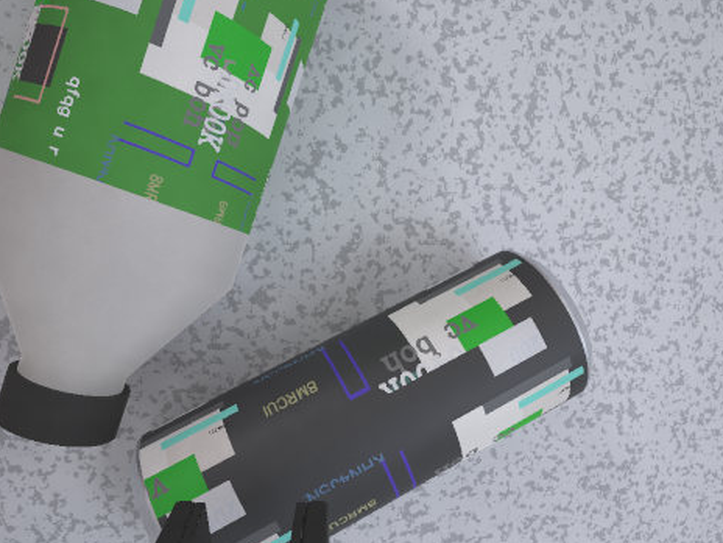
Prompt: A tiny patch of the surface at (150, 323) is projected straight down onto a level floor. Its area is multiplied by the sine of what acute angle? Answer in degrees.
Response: 40

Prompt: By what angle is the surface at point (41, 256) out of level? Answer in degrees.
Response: 35

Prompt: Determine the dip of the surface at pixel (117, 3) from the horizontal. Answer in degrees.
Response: 17

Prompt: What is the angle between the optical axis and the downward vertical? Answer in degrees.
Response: 12

